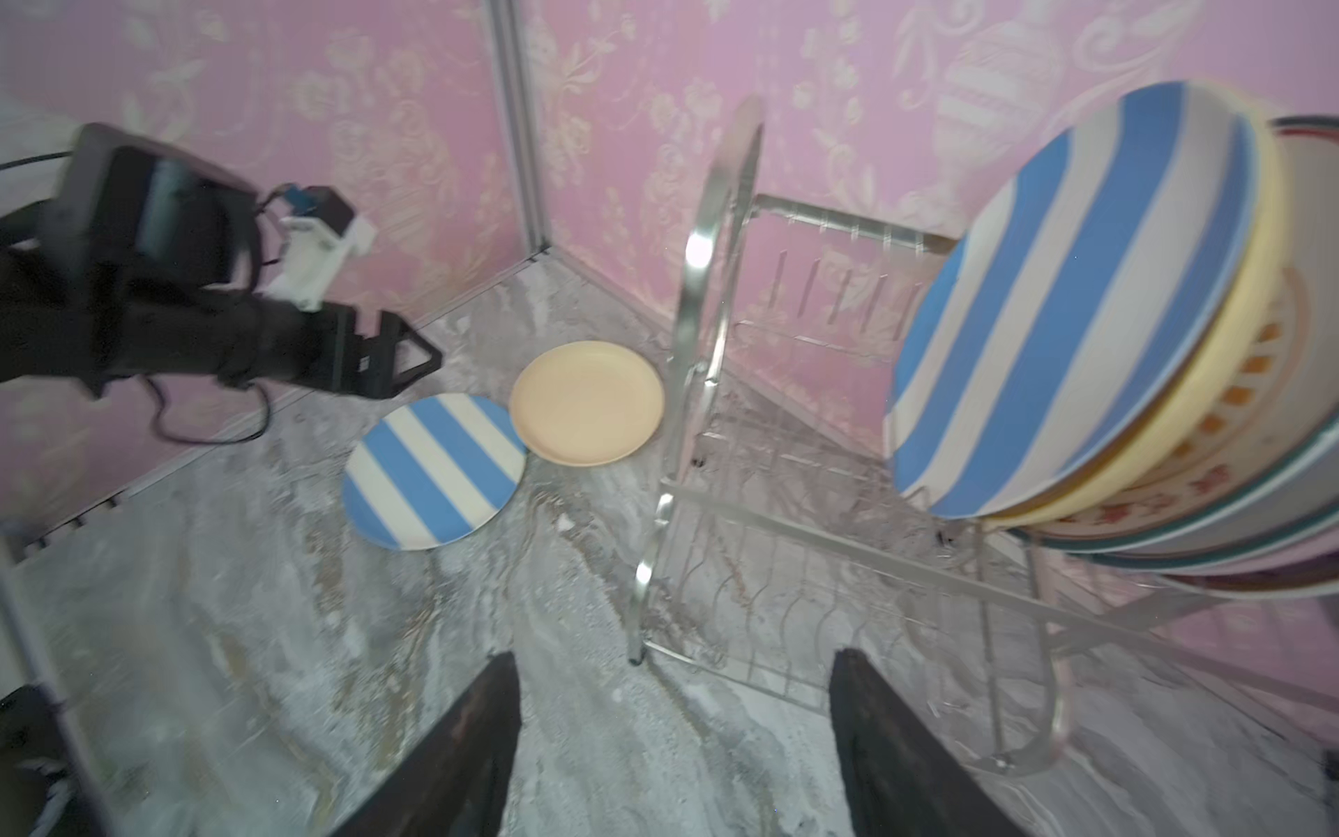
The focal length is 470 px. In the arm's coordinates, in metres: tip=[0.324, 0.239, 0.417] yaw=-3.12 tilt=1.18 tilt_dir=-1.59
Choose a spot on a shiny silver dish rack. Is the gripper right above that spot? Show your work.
Shiny silver dish rack: at (706, 291)
Going straight down, the gripper lands at: (624, 800)
Error right in the image ≈ 0.021 m
Error up in the image ≈ 0.162 m
Image right, in the arm's axes = (cos(yaw), sin(yaw)) = (cos(-3.12), sin(-3.12)) = (-1.000, -0.022)
Image up, in the arm's axes = (-sin(yaw), cos(yaw)) = (0.022, -1.000)
Move = error right × image right + error up × image up = 0.021 × (-1.000, -0.022) + 0.162 × (0.022, -1.000) = (-0.017, -0.162) m
New position = tip + move = (0.324, 0.239) + (-0.017, -0.162) = (0.307, 0.077) m
Length of the move = √((-0.017)² + (-0.162)²) = 0.163 m
Lined up (within 0.02 m)? 0.163 ≥ 0.02, so no
